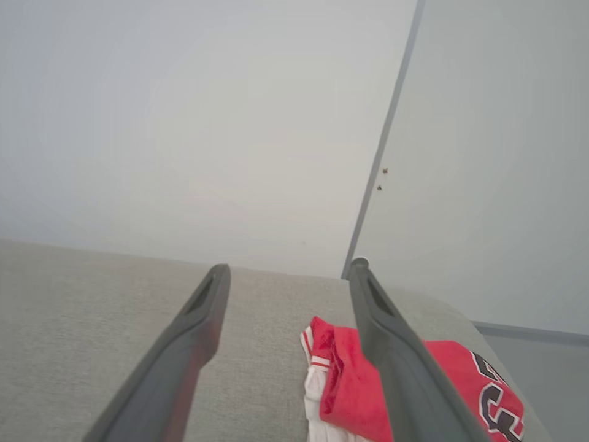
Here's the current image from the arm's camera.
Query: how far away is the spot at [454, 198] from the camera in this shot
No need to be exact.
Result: 69 cm
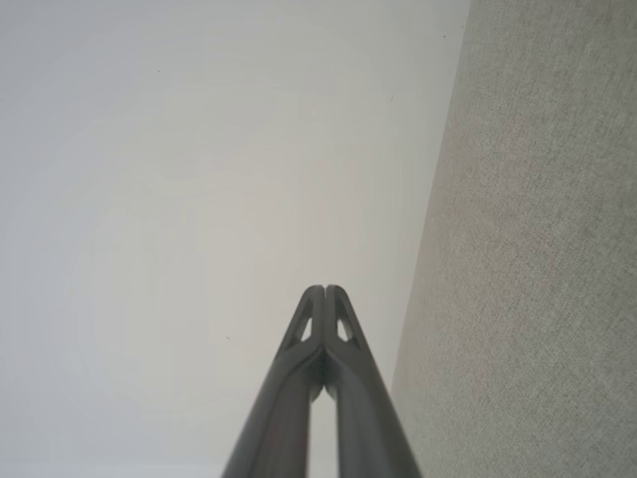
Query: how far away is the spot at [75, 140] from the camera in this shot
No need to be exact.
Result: 56 cm
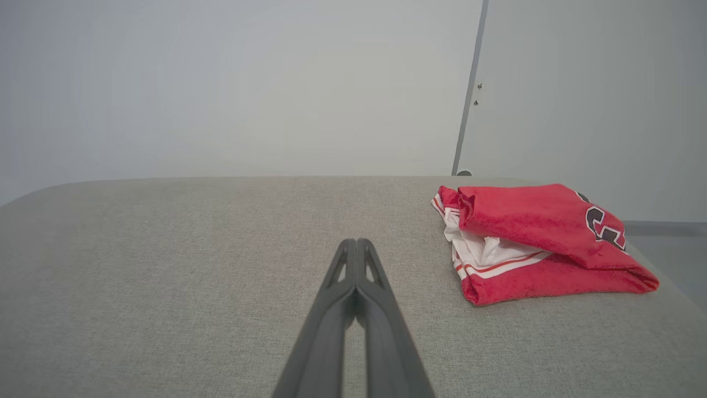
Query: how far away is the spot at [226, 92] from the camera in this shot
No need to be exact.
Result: 64 cm
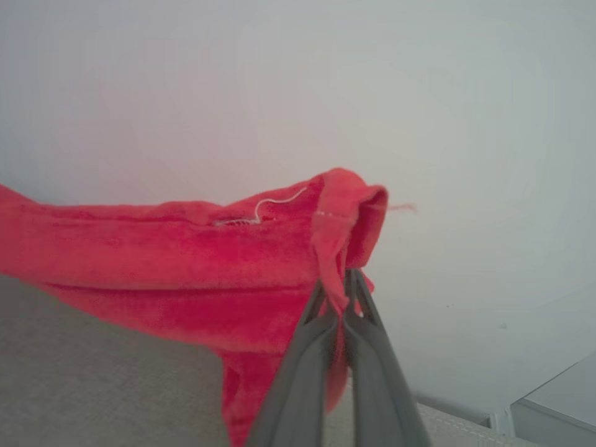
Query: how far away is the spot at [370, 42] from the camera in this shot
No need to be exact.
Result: 22 cm
